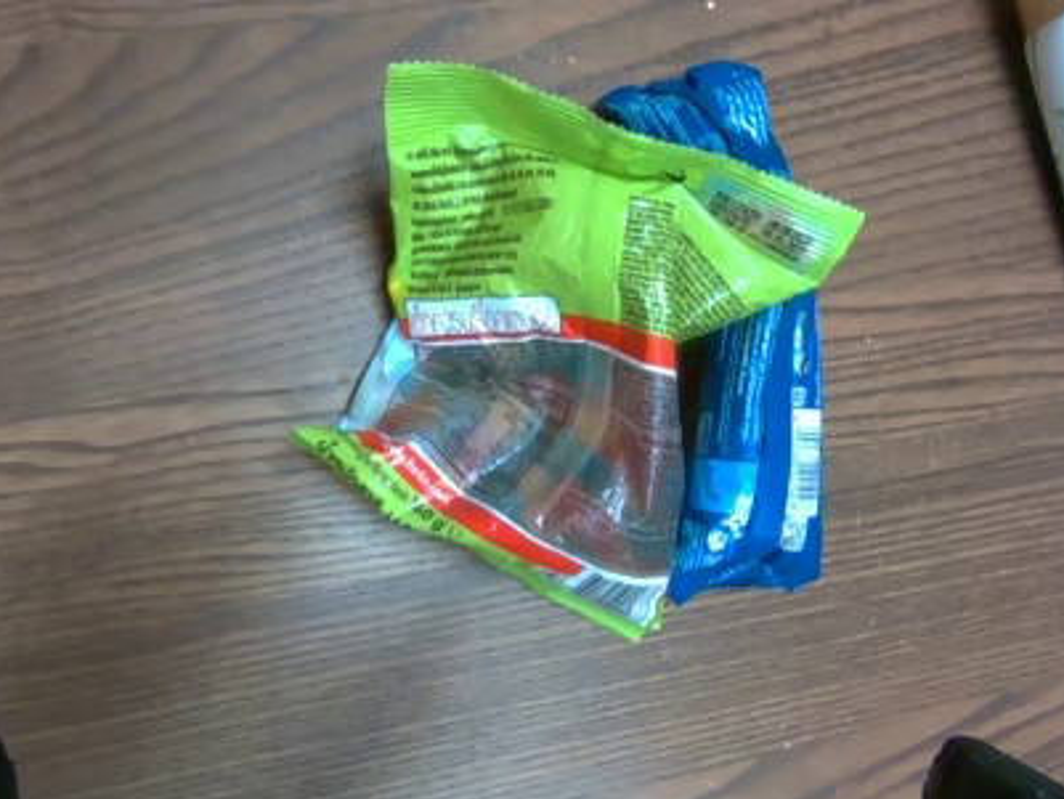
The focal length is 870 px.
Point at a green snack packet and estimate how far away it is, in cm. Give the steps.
Position in the image: (598, 240)
Opposite edges: (433, 532), (632, 133)
Size in the image = sqrt((632 - 433)^2 + (532 - 133)^2) = 446 px
Real size: about 12.8 cm
Depth = focal length * real size / size in the image = 870 * 12.8 / 446 = 25.0 cm
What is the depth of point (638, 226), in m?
0.244
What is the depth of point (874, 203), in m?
0.330
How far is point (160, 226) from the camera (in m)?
0.282
